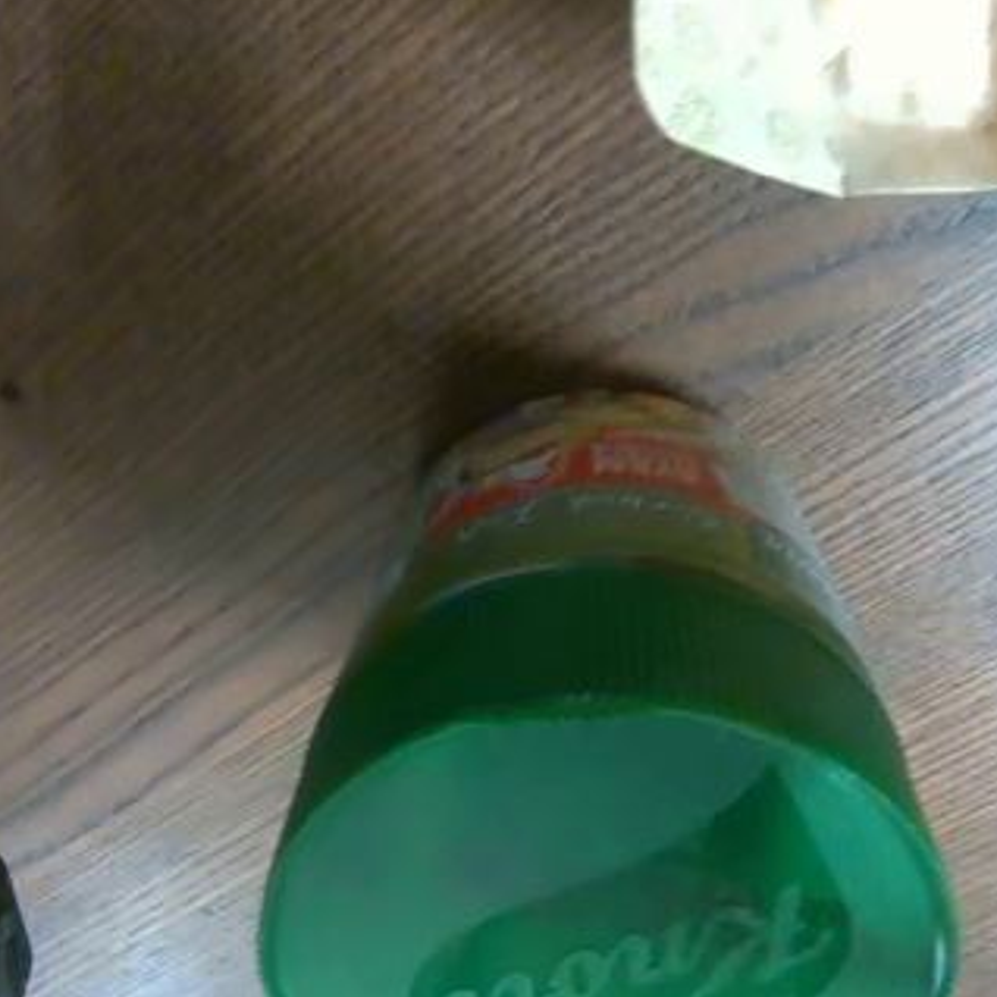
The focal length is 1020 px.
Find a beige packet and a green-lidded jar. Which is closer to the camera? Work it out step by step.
Beige packet: at (976, 51), depth ≈ 10.8 cm
Green-lidded jar: at (612, 822), depth ≈ 8.7 cm
Compare the depths: 8.7 < 10.8
Closer: green-lidded jar
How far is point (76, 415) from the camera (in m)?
0.163
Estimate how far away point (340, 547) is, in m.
0.171
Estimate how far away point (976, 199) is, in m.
0.143
